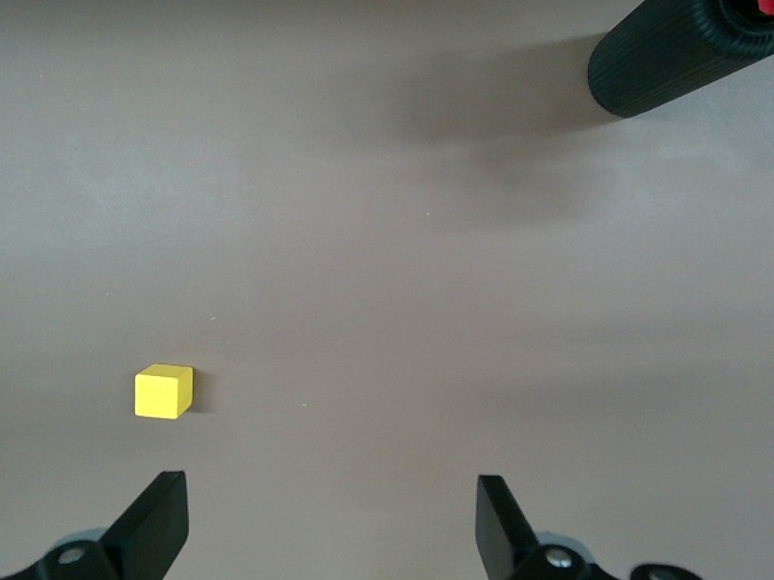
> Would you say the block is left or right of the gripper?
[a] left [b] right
[a] left
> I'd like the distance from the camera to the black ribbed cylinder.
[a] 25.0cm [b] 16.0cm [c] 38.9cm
[c] 38.9cm
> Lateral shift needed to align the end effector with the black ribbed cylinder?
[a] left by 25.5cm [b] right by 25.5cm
[b] right by 25.5cm
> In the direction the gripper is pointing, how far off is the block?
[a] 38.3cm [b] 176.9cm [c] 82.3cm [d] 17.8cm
[a] 38.3cm
